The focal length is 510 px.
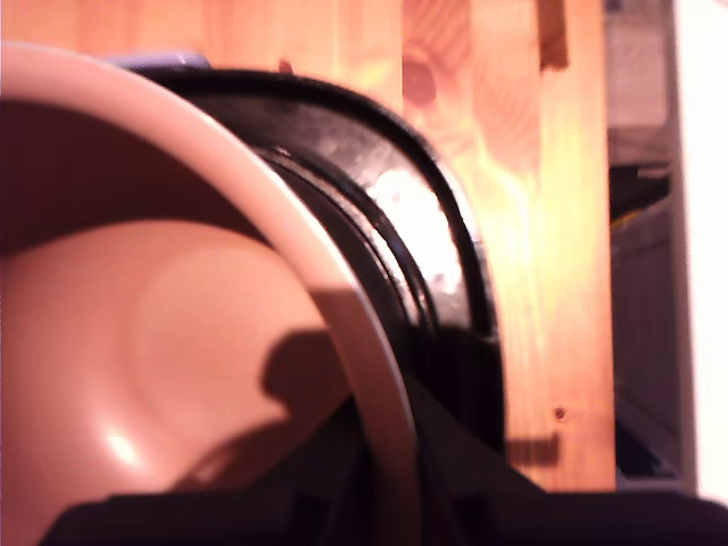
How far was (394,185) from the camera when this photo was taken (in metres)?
0.163

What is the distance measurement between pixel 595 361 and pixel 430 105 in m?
0.176

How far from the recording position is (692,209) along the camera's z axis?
283 millimetres

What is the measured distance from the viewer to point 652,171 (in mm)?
841

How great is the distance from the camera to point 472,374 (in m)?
0.156

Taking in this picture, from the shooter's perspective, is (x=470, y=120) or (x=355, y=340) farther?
(x=470, y=120)

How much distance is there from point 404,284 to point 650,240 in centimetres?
49.9

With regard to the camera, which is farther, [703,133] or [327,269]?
[703,133]

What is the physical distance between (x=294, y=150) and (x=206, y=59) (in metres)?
0.193

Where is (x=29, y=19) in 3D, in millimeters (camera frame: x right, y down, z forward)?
(-216, -161, 327)

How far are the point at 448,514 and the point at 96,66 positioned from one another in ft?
0.303

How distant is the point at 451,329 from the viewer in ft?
0.521

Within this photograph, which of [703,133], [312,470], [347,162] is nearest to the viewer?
[312,470]

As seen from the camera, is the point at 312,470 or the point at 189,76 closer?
the point at 312,470

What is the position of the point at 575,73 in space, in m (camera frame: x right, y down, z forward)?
(0.122, -0.117, 0.306)

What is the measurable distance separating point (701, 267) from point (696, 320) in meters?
0.029

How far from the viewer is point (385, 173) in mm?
163

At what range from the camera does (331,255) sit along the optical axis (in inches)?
3.53

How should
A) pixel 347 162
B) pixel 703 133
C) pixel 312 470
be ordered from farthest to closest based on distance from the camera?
pixel 703 133, pixel 347 162, pixel 312 470

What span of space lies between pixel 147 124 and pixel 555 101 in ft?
0.894

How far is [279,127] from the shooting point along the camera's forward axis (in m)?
0.165

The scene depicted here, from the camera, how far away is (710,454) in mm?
278

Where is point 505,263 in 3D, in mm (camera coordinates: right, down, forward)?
(80, -5, 299)
